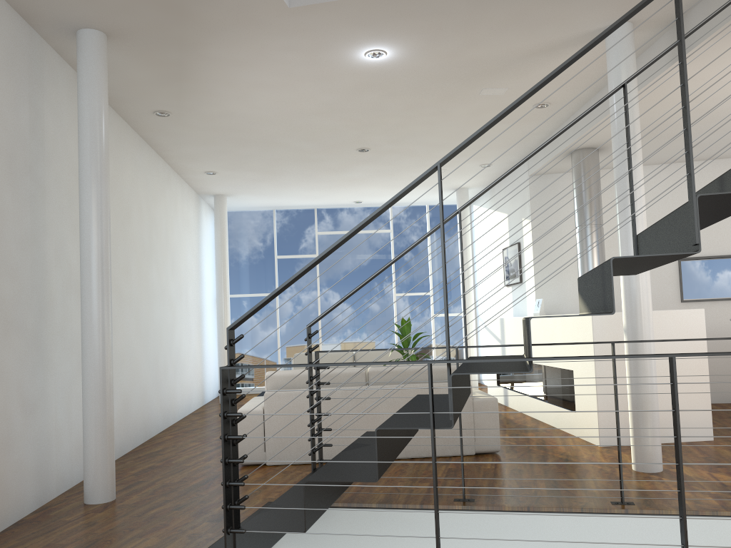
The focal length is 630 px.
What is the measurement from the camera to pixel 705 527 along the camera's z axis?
2.62m

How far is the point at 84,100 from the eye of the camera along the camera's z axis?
127 inches

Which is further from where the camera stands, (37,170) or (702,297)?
(702,297)

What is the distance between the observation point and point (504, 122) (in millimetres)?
5070

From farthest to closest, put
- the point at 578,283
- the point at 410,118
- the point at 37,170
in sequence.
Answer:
the point at 410,118 > the point at 37,170 > the point at 578,283

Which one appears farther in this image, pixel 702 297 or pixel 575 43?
pixel 702 297

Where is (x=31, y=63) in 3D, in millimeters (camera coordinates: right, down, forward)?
(-1685, -1149, 3196)

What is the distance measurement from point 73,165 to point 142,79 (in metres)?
0.70

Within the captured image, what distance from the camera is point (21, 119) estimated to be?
10.0ft

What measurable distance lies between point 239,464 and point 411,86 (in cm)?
268

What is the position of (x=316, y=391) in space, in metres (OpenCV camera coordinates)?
(-0.23, 0.47, 2.98)

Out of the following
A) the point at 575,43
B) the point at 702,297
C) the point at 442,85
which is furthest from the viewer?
the point at 702,297

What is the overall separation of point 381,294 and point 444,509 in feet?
18.5

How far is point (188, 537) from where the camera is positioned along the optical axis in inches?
100

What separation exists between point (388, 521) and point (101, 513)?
4.40 ft

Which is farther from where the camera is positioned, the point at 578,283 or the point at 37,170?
the point at 37,170

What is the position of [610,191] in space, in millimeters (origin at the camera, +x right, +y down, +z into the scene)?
(2300, -929, 5937)

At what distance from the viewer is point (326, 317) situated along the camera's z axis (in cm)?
837

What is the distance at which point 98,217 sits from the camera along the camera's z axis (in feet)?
10.5

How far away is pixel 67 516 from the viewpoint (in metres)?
2.93

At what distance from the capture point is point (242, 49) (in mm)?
3563

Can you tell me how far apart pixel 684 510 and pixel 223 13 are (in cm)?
290

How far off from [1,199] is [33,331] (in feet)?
2.18
